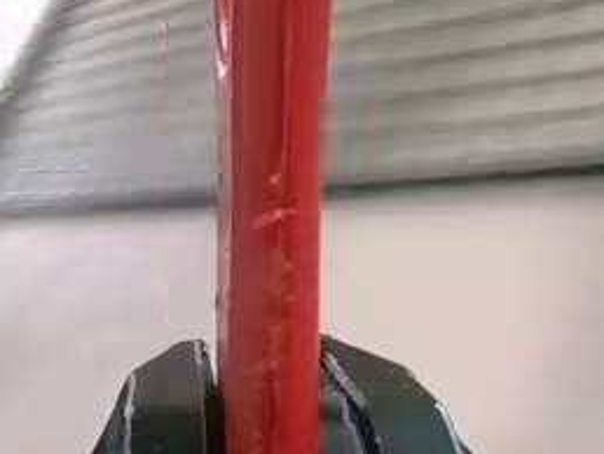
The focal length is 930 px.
Question: I'd like the distance from the camera to point (310, 197). A rough figure will do.
Answer: 0.07 meters.

Question: Please tell me the depth of the opener near (275, 76) as seen from the camera. A rough figure will do.
Answer: 0.06 meters.

Question: Give me the depth of point (396, 422). A rough figure will do.
Answer: 0.08 meters.

Question: Measure the straight-line distance from the opener near (275, 76) to point (129, 438). A rough figure will do.
Answer: 0.03 meters.

